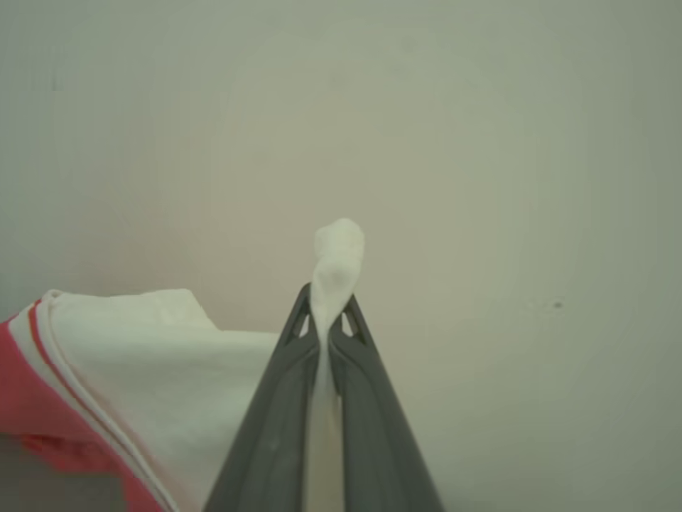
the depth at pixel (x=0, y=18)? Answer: Roughly 37.4 centimetres from the viewpoint.
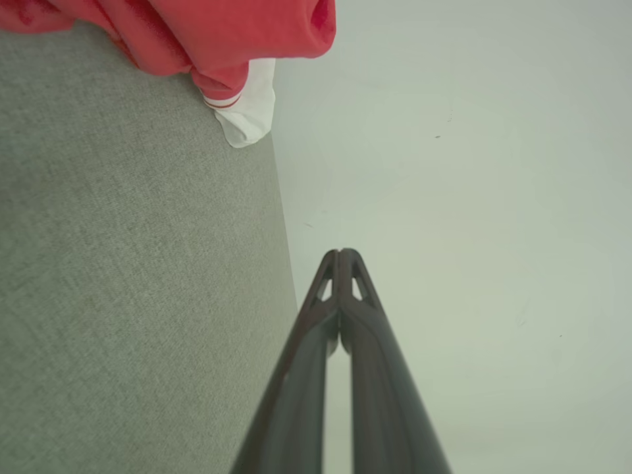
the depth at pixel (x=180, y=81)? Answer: Roughly 21.6 centimetres from the viewpoint.
